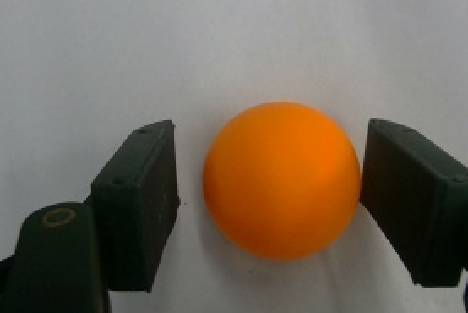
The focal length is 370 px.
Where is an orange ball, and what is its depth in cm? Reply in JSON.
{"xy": [279, 190], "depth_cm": 8.3}
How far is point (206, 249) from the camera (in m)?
0.115
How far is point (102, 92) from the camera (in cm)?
12.2
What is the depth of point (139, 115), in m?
0.121
